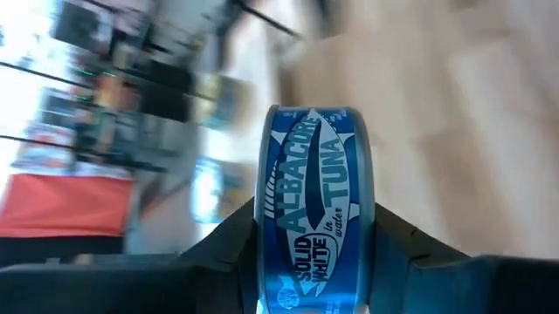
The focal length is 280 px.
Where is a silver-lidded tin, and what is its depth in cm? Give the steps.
Pixel: (313, 197)
Edges: (255, 209), (374, 209)
Apparent span = 374 - 255 = 119 px
True span ≈ 3.6 cm
Depth = focal length · true span / apparent span = 280 · 3.6 / 119 = 8.5 cm
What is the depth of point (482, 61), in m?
0.199
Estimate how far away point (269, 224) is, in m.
0.084
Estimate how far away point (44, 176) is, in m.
3.338
